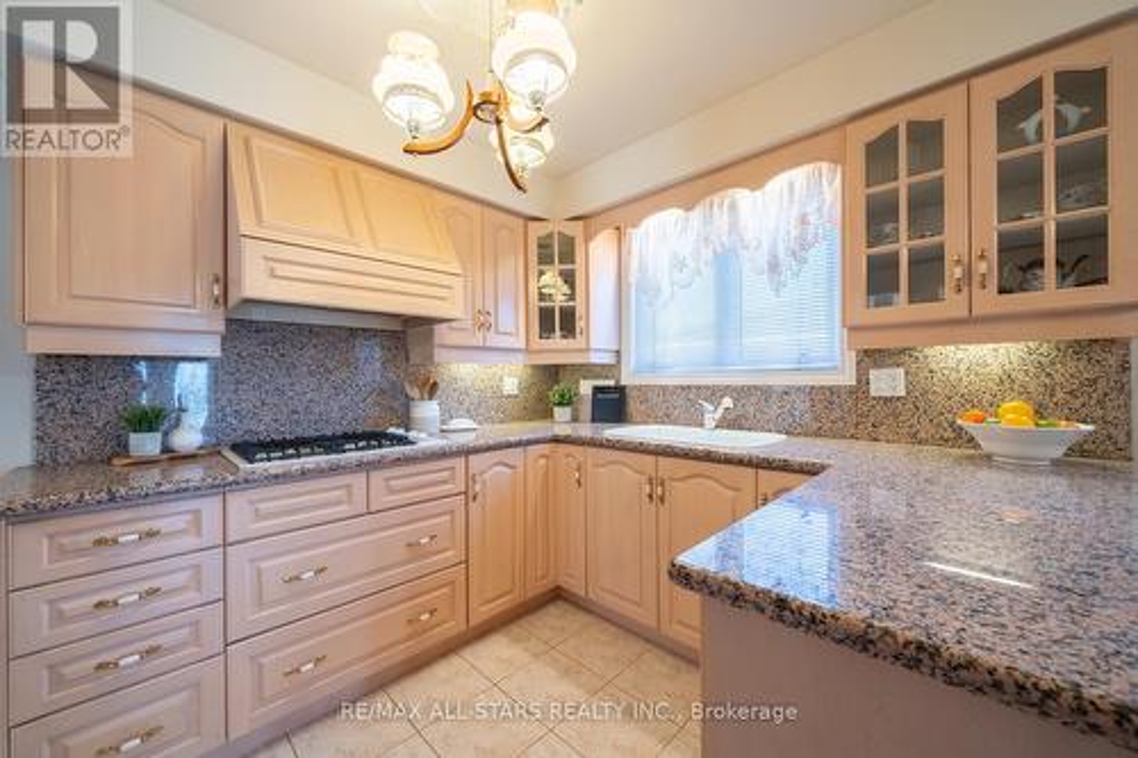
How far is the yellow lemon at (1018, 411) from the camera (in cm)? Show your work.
Opposite edges: (996, 413), (1035, 413)
True size ≈ 11.8 cm
Size in the image = 1035 - 996 = 39 px
Focal length ≈ 450 px
Depth = focal length * true size / size in the image = 450 * 11.8 / 39 = 136.2 cm
